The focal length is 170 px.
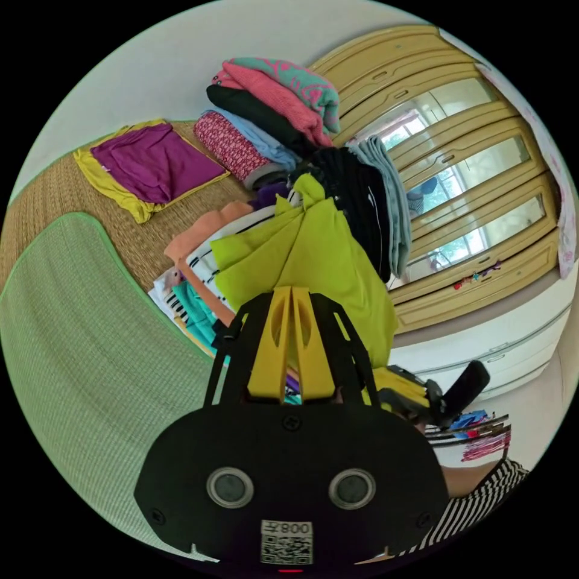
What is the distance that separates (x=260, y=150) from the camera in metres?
0.262
